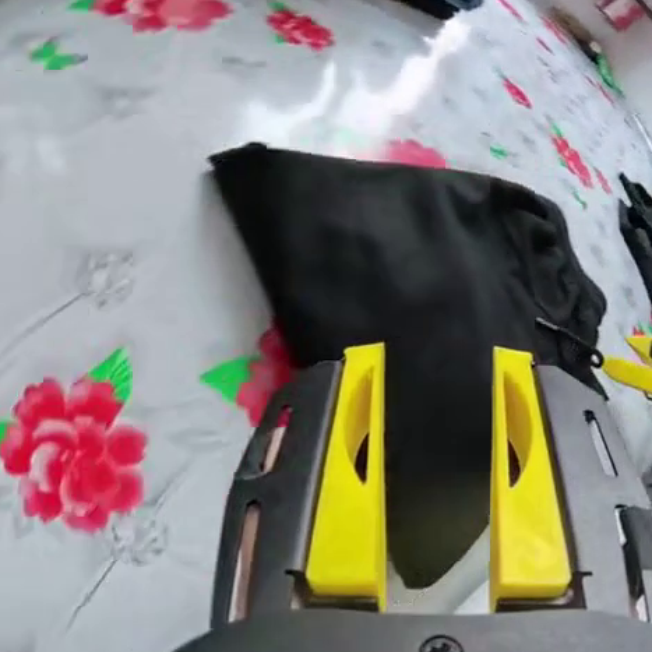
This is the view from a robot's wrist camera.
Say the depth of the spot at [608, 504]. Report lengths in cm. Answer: 5.8
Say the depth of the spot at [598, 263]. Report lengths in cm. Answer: 51.6
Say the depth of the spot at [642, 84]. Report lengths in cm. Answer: 132.0
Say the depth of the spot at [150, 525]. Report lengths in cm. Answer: 18.0
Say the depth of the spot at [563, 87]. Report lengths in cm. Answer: 82.3
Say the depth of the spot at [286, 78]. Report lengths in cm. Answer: 32.6
